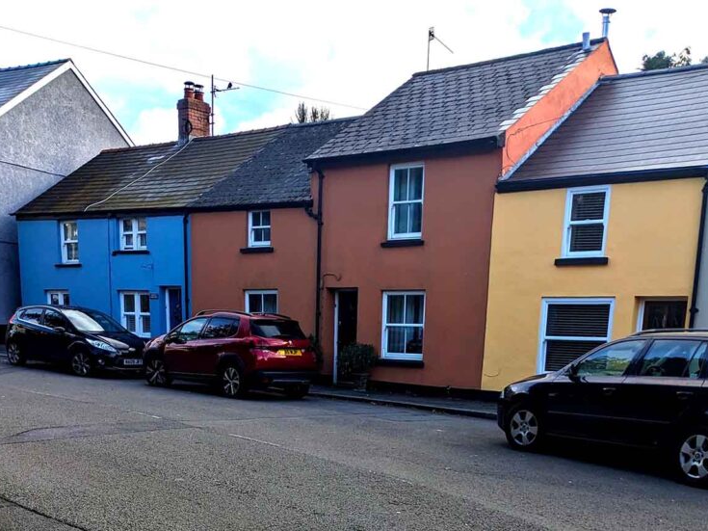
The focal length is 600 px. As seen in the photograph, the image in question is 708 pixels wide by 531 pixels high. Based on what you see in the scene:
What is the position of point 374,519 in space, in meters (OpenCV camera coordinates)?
(0.17, 2.14, 5.06)

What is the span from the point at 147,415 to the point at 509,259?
7519mm

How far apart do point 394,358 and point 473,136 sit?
5.31 metres

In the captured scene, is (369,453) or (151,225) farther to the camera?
(151,225)

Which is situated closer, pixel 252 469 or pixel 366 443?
pixel 252 469

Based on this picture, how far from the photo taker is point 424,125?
46.5ft

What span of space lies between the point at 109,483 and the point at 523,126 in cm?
1054

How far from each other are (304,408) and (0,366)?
9.16 metres

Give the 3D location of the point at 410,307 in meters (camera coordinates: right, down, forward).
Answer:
(1.32, 0.99, 13.97)

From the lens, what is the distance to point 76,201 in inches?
825

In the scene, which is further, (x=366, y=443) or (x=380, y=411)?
(x=380, y=411)

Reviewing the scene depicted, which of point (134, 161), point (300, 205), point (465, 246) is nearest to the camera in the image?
point (465, 246)

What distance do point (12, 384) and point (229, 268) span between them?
639 cm

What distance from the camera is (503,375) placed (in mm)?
12310

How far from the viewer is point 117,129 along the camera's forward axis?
86.1ft

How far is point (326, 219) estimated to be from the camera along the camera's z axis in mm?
15091

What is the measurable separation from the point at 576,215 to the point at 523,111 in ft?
8.71

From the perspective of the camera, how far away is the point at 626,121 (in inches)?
509

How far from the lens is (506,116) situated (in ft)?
42.5

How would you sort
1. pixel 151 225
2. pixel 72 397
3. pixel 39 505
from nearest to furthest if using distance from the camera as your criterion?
pixel 39 505 < pixel 72 397 < pixel 151 225

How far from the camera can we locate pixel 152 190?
19817 mm

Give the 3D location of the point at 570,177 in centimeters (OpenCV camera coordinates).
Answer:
(421, -170, 1167)

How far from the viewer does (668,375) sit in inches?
285
